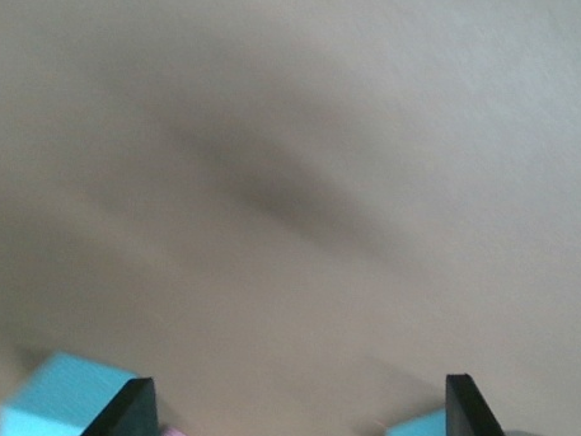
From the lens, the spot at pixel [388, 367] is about 0.315 meters away.
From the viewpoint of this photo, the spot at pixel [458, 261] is 0.287 meters away.
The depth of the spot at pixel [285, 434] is 0.342 meters.
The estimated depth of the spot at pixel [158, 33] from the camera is 0.283 meters.
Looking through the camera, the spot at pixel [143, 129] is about 0.300 meters away.
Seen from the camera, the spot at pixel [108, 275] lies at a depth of 0.332 meters.
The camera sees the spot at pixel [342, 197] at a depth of 0.290 meters.
